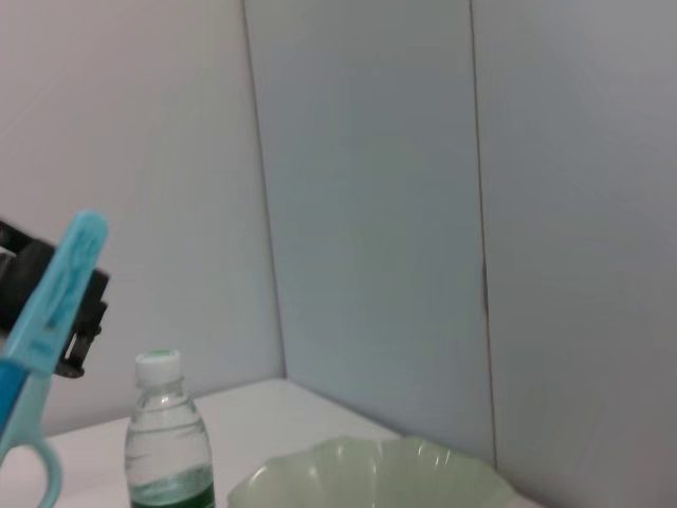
Query: depth of the bottle at (165, 443)
Result: 0.447 m
Query: What is the distance between pixel (58, 95) and pixel (580, 348), measured point to point?
Result: 0.661 m
Query: Camera-to-pixel (571, 283) range?
Result: 0.518 m
Query: Judging from the image, how far is the bottle at (165, 443) from pixel (475, 174)?
Result: 0.347 m
Query: distance from camera to pixel (58, 95)?
Result: 0.790 m
Query: What's the depth to pixel (580, 348)?
Result: 0.521 m
